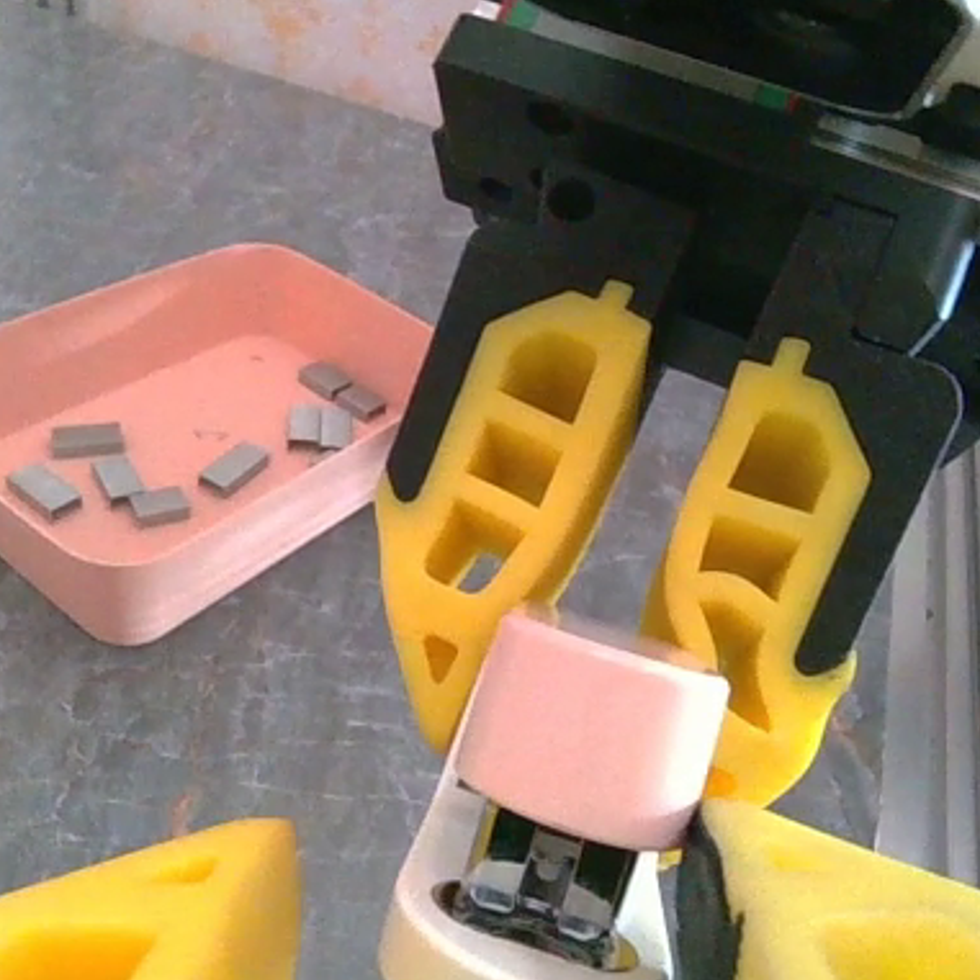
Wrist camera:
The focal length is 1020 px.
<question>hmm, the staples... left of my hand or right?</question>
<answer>From what I can see, left.</answer>
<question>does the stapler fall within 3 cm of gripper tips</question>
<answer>Yep.</answer>
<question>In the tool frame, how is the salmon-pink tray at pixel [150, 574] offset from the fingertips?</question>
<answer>It's 9.6 cm to the left, 7.9 cm down and 18.3 cm forward in the gripper's frame.</answer>
